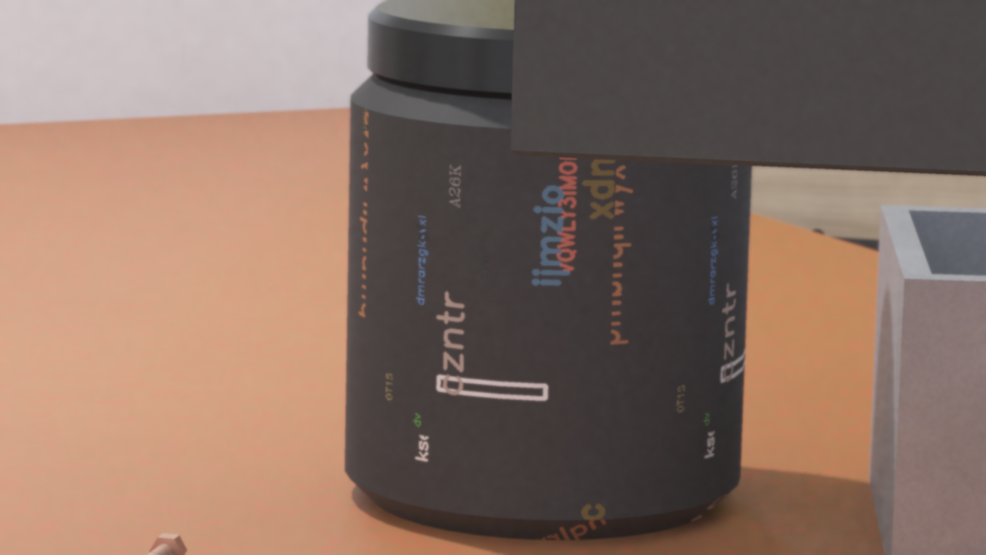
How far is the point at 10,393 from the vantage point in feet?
2.901

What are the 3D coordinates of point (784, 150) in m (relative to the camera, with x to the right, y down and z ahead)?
(0.046, -0.020, 0.555)

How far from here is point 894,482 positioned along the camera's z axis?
0.729 metres

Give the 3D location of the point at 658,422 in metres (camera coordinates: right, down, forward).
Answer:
(0.035, 0.031, 0.753)

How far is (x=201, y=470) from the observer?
810 millimetres

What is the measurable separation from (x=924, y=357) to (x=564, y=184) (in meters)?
0.083

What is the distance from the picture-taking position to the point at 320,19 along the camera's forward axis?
1.384m

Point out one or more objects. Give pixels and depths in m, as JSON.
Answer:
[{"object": "jar", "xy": [530, 305], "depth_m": 0.742}]

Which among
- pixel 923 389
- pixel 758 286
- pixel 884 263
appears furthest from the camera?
pixel 758 286

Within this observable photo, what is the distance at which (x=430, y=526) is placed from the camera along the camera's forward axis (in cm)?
76.5

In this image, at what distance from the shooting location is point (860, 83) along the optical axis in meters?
0.551

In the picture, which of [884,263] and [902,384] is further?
[884,263]

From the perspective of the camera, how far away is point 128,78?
1352mm

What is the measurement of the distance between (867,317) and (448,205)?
286 millimetres

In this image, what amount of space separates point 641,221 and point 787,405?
161 millimetres

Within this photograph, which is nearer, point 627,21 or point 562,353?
point 627,21

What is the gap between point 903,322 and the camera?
0.720 m

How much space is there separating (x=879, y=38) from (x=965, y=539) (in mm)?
203
